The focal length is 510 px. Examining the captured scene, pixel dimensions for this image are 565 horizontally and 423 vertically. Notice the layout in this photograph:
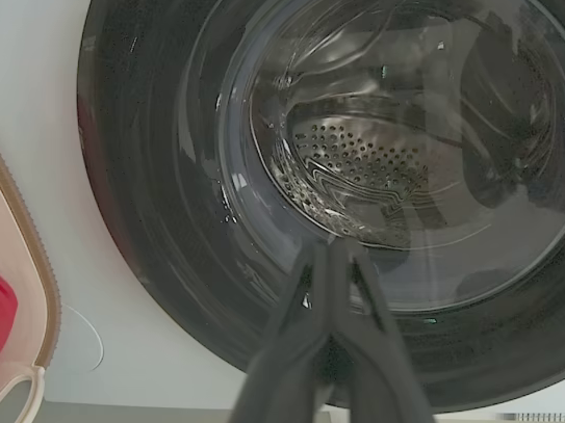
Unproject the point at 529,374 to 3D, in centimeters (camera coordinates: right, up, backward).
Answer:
(19.3, -12.9, -39.4)

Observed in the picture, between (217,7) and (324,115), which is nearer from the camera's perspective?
(217,7)

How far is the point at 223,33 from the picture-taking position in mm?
337

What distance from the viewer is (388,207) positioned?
421 mm

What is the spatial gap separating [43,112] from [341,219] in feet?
0.819

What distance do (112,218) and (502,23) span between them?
30.8 cm

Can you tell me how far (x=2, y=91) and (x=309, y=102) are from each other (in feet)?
0.765

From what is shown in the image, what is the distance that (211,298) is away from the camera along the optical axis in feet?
1.361

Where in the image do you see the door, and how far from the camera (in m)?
(158, 112), 0.356 m

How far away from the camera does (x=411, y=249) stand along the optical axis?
427 mm

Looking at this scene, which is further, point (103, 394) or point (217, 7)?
point (103, 394)

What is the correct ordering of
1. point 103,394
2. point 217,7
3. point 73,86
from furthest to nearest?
point 103,394 > point 73,86 > point 217,7

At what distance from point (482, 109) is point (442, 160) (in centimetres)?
5.1

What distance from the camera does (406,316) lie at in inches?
16.70

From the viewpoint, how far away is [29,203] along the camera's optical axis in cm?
45.7

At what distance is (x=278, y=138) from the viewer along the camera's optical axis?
1.348ft

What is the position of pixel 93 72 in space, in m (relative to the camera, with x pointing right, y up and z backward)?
(-0.125, 0.092, -0.344)

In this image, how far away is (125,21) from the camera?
322 mm
